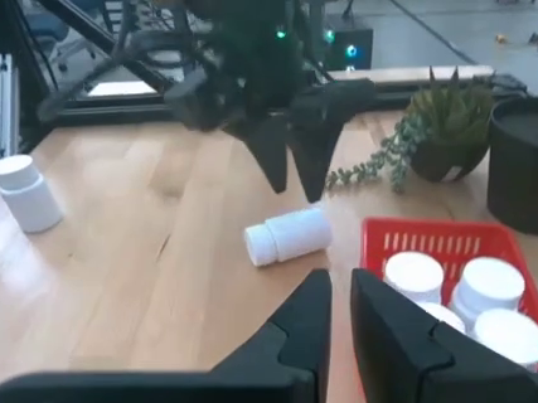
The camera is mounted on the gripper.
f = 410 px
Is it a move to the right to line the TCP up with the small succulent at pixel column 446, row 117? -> yep
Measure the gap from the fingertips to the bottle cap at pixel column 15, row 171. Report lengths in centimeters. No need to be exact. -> Distance is 39 centimeters.
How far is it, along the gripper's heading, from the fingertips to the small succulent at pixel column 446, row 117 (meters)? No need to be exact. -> About 0.32 meters along the axis.
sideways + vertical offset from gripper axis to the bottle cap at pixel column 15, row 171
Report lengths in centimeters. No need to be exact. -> You'd move 28 centimeters left and 3 centimeters down.
